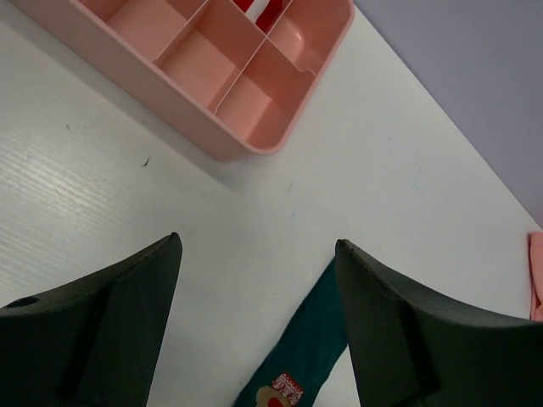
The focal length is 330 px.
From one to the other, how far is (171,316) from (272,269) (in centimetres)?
11.9

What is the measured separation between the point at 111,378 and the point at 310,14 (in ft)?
1.36

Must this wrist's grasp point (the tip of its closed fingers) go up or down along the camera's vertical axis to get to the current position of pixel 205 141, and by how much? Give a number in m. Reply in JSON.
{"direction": "up", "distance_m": 0.079}

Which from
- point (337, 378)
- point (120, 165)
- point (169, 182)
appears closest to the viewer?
point (120, 165)

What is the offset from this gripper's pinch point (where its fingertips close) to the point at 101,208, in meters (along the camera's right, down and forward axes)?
(-0.142, -0.015, 0.139)

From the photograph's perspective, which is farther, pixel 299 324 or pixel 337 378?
pixel 337 378

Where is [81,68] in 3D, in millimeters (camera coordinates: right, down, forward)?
(-167, -122, 291)

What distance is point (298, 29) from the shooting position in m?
0.41

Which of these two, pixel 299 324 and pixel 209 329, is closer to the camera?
pixel 209 329

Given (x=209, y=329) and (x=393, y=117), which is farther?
(x=393, y=117)

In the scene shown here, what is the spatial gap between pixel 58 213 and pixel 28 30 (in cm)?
15.4

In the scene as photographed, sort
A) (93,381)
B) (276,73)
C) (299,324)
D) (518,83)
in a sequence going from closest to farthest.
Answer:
(93,381), (276,73), (299,324), (518,83)

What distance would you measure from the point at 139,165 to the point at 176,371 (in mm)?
195

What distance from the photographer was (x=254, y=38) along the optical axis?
1.070 ft

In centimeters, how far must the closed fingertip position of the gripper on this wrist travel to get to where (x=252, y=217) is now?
21.7

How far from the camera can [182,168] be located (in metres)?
0.33

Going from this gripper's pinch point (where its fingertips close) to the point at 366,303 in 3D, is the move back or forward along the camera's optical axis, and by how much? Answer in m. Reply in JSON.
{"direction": "back", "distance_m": 0.046}

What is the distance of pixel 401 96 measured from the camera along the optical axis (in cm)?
53.1

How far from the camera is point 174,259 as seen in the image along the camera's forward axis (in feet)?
0.46

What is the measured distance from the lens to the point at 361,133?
0.47 metres

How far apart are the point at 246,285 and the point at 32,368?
299 millimetres

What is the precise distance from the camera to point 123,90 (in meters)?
0.31

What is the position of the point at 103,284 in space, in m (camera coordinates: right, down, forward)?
(-0.045, 0.021, 0.088)

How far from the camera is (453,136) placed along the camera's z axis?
23.64 inches

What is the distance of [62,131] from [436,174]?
1.764ft

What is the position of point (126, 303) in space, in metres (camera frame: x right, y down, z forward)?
(-0.041, 0.028, 0.095)

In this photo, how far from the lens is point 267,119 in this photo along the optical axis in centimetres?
36.9
